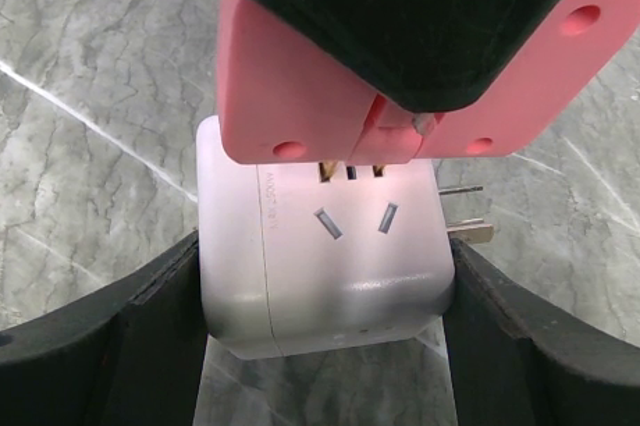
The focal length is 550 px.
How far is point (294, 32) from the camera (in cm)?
7.4
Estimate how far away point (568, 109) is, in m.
0.207
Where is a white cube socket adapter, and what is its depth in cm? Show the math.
Location: (336, 263)
Endpoints: (200, 238), (445, 232)
Apparent size = √((445 − 200)² + (238 − 232)²) = 245 px
Actual size ≈ 5.5 cm
Depth = focal length × actual size ÷ apparent size = 550 × 5.5 ÷ 245 = 12.3 cm
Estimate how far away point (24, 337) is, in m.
0.079
